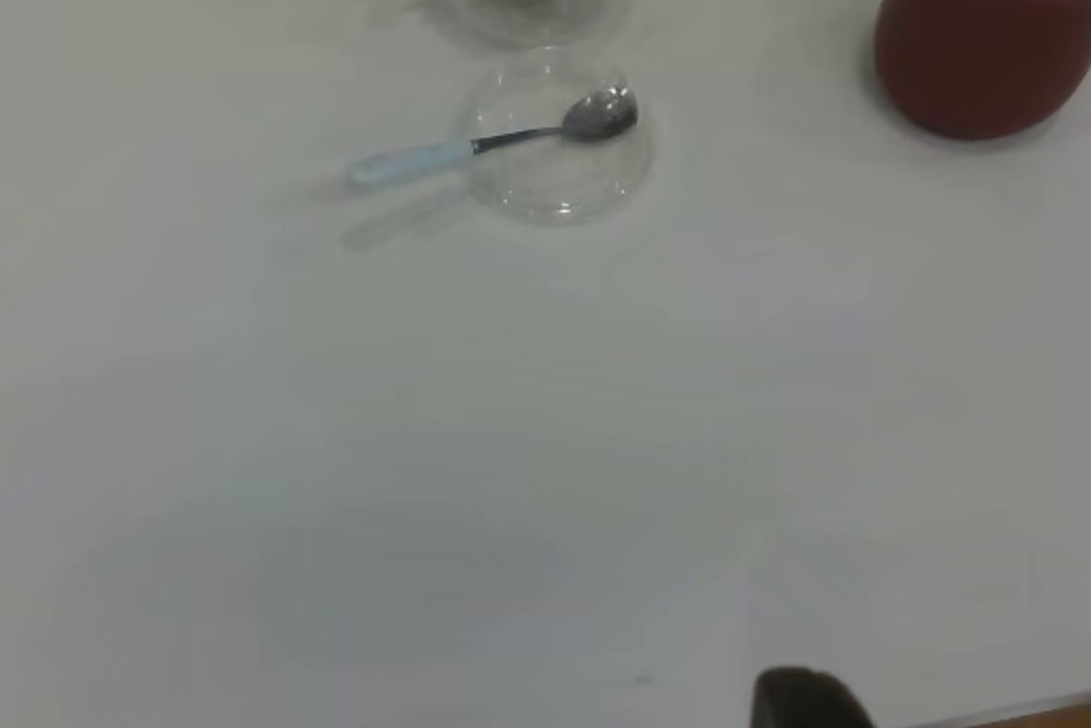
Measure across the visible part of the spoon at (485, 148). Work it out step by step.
True size ≈ 12.8 cm
Edges: (357, 186), (635, 106)
Size in pixels = √((635 − 357)² + (186 − 106)²) = 289 px
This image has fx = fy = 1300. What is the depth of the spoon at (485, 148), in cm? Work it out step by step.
Depth = focal length × true size ÷ size in pixels = 1300 × 12.8 ÷ 289 = 57.6 cm
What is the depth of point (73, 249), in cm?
55.1
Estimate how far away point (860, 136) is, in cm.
57.5
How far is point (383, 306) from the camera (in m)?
0.54
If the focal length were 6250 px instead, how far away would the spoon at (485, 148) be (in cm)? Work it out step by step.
Depth = focal length × true size ÷ size in pixels = 6250 × 12.8 ÷ 289 = 276.8 cm
